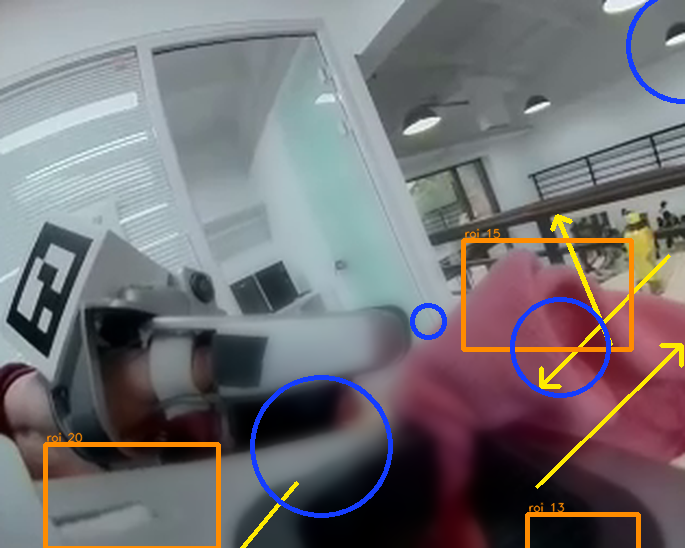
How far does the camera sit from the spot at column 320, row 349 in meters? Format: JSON {"result_m": 0.15}
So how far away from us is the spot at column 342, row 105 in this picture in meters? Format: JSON {"result_m": 1.94}
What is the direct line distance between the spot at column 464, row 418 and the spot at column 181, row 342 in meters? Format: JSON {"result_m": 0.13}
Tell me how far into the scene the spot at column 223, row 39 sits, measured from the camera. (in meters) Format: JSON {"result_m": 1.68}
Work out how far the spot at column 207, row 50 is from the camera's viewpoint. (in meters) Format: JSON {"result_m": 1.69}
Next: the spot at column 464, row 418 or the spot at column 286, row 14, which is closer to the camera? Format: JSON {"result": "spot at column 464, row 418"}
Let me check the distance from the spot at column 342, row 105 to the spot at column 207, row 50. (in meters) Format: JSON {"result_m": 0.85}
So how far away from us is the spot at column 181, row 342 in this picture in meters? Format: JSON {"result_m": 0.15}
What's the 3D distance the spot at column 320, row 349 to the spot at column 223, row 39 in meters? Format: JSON {"result_m": 2.14}
